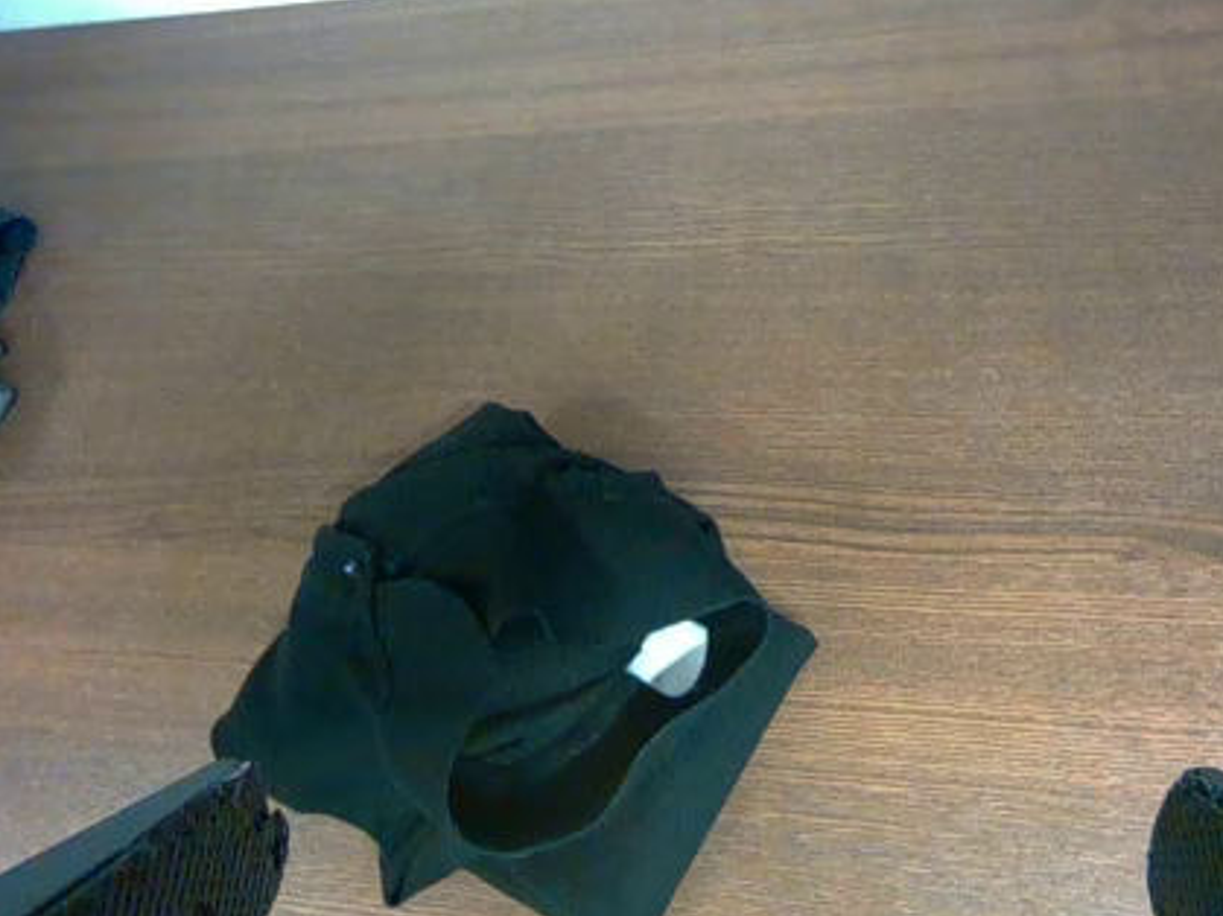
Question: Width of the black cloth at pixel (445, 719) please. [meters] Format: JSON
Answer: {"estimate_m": 0.197}

